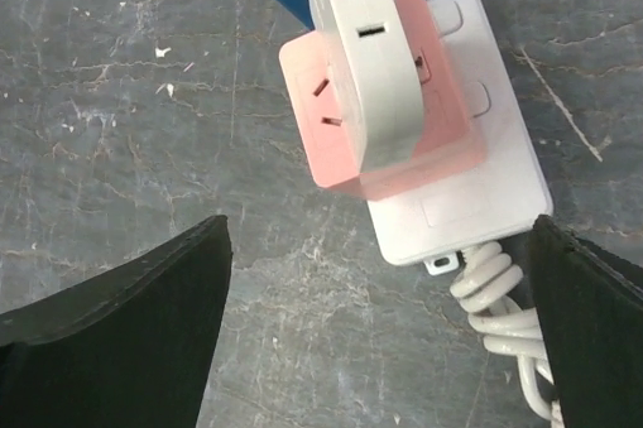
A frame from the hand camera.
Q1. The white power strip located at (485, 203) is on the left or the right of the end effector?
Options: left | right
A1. right

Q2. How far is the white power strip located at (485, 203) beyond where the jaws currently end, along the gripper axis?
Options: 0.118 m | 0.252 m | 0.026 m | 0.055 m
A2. 0.055 m

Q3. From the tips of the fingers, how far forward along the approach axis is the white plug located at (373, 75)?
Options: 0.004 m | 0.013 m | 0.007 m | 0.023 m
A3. 0.023 m

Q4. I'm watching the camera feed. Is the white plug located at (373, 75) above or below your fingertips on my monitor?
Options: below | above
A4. above

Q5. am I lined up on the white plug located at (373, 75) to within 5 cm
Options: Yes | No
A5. Yes

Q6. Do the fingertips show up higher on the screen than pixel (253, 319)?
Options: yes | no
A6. yes

